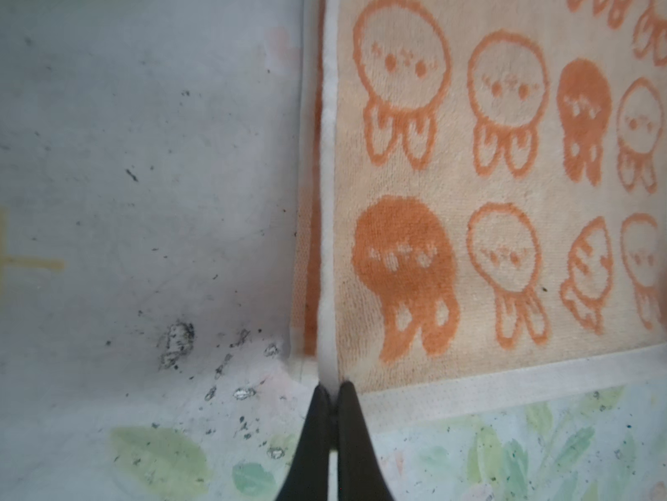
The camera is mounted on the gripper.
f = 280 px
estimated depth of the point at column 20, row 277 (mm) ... 93
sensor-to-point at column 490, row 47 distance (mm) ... 130
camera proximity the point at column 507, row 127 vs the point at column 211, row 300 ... point at column 211, row 300
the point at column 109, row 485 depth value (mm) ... 109
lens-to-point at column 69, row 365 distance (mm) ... 100
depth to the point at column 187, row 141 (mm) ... 103
